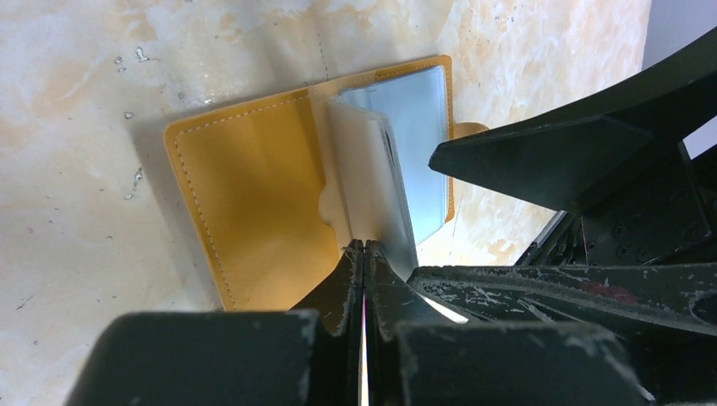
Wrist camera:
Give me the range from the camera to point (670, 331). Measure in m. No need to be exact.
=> 0.10 m
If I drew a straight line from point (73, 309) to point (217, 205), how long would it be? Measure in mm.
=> 55 mm
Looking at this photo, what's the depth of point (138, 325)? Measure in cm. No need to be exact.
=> 3 cm
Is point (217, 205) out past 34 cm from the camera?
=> No
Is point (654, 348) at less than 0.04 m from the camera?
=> No
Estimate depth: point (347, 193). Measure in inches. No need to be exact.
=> 6 in
